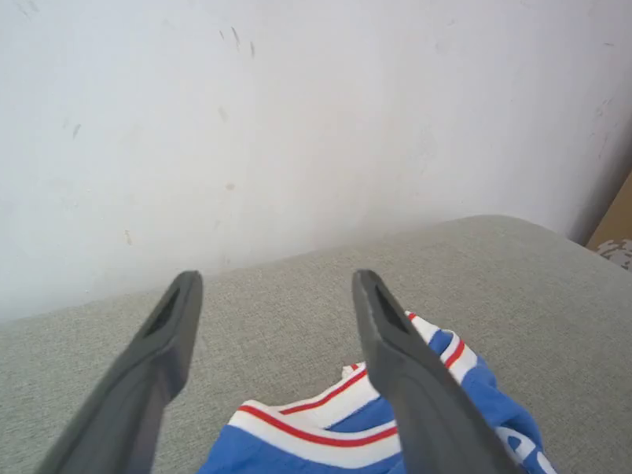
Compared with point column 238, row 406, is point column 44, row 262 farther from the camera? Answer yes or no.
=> Yes.
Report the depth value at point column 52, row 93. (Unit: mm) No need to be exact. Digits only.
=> 321
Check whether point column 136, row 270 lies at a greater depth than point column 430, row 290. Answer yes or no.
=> Yes.
